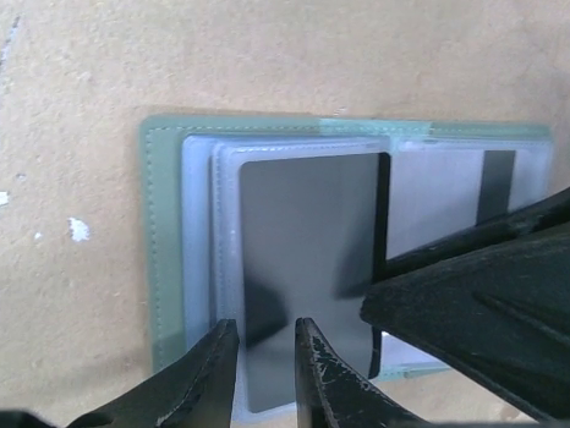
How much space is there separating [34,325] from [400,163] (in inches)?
5.12

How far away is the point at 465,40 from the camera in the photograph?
0.585ft

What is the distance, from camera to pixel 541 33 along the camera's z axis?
19.1cm

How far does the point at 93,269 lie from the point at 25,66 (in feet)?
0.19

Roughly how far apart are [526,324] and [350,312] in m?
0.06

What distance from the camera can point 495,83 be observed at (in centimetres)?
18.7

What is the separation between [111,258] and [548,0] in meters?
0.19

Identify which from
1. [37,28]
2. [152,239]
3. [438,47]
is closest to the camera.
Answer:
[37,28]

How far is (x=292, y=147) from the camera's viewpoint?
0.15 meters

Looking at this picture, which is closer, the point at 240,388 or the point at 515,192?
the point at 240,388

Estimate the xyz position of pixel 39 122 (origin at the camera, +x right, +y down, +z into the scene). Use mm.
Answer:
(-67, -25, 131)

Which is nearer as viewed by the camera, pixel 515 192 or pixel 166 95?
pixel 166 95

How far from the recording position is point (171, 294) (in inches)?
6.05

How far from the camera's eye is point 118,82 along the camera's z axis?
0.14m

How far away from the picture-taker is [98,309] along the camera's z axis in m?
0.15

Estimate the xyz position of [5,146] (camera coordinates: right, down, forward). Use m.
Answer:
(-0.075, -0.018, 0.129)

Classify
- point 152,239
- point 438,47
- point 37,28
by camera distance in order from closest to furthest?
1. point 37,28
2. point 152,239
3. point 438,47

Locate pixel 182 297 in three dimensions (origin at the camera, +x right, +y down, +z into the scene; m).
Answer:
(-0.034, 0.028, 0.156)

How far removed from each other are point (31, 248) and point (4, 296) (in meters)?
0.02

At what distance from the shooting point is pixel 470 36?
0.18 metres

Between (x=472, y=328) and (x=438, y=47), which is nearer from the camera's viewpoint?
(x=472, y=328)

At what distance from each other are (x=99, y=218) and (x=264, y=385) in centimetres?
8.2

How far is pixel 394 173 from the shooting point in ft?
0.56
